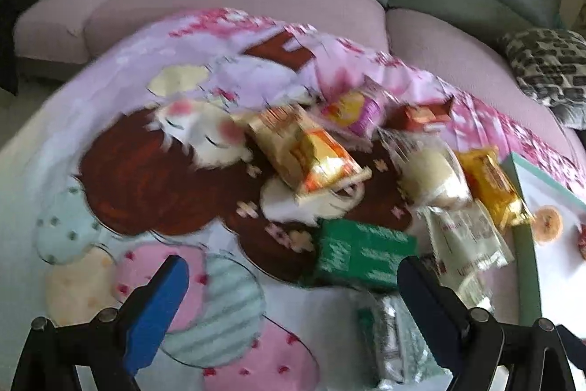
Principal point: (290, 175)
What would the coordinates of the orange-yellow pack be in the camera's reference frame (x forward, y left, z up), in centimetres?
(18.2, -1.6, 2.0)

